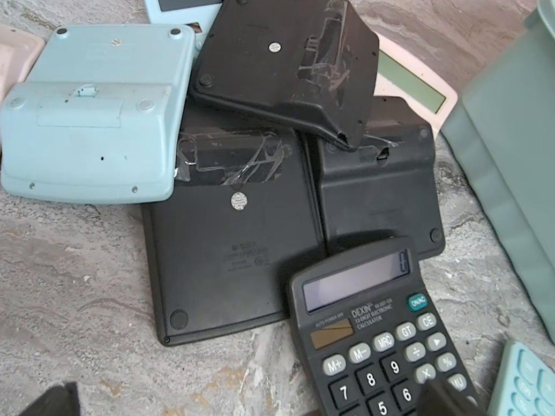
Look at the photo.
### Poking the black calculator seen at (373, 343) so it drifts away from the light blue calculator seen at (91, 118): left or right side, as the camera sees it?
left

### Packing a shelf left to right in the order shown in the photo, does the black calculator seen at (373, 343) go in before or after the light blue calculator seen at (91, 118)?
after

